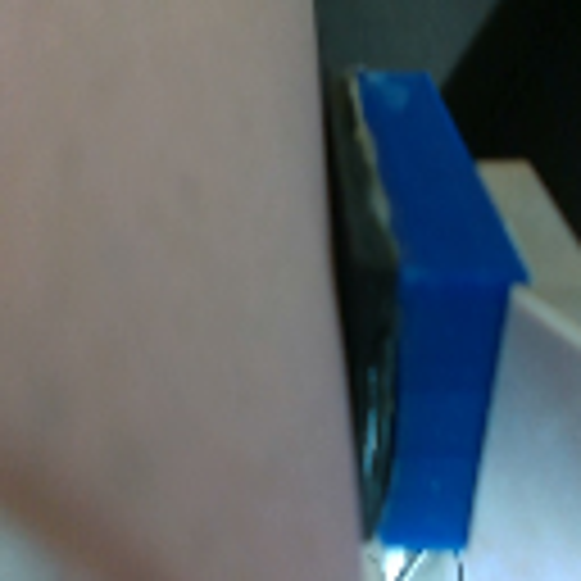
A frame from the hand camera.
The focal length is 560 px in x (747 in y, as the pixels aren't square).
In this image, the depth of point column 451, row 70 is roughly 44.3 cm.
